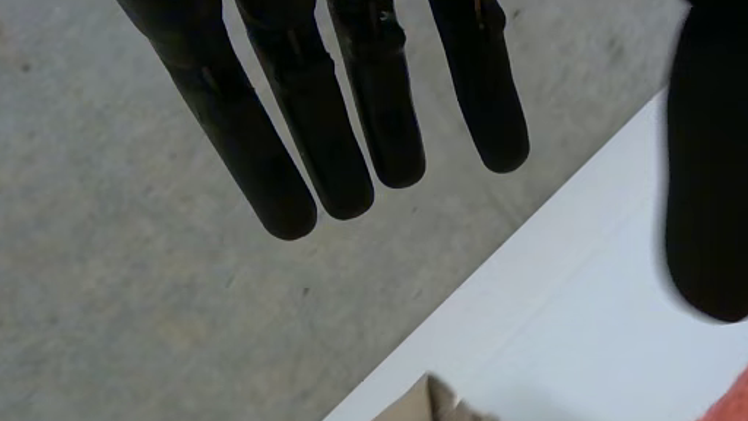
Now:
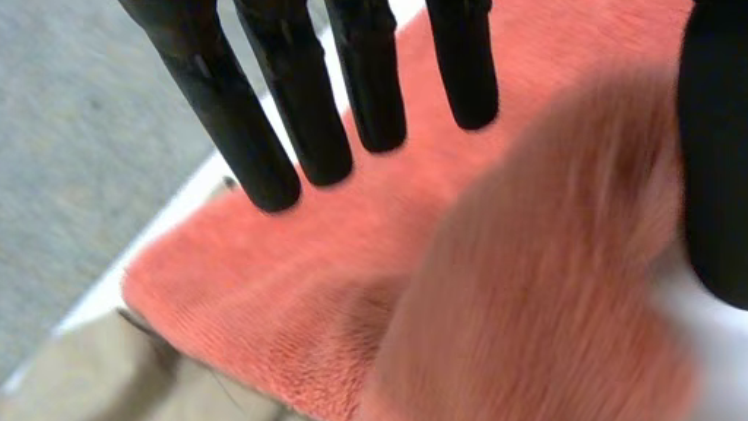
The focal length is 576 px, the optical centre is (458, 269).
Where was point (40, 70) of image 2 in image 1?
[262, 261]
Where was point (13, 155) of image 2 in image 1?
[223, 337]
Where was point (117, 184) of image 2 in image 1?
[306, 369]
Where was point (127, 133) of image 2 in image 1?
[324, 320]
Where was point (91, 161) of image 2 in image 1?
[287, 345]
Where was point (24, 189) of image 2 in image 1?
[224, 369]
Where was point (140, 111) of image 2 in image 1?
[339, 299]
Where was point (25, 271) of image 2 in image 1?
out of view
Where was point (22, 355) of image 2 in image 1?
out of view
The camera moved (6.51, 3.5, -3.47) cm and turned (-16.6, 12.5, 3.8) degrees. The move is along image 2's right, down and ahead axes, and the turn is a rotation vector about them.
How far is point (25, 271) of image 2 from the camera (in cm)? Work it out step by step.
In image 1: out of view, so can't triangulate
Depth ≈ 52.6 cm
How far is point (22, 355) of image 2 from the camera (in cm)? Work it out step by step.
In image 1: out of view, so can't triangulate
Depth ≈ 54.8 cm
